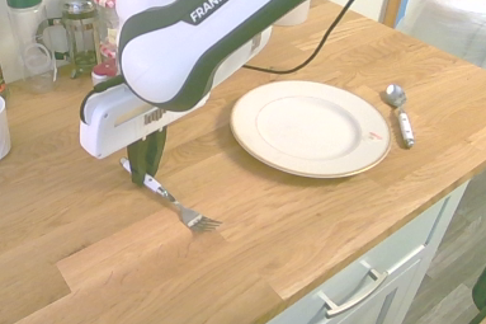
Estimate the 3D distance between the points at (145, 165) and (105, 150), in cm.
10.1
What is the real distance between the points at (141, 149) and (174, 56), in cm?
26.6
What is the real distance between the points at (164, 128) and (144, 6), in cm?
20.5
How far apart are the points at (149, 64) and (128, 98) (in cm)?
16.1
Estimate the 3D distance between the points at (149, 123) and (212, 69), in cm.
23.4
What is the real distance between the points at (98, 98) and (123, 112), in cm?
3.8
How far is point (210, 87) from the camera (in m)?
0.451
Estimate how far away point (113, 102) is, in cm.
57.8
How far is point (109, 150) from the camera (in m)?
0.612
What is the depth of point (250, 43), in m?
0.492
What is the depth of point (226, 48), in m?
0.402
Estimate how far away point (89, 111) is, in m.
0.574
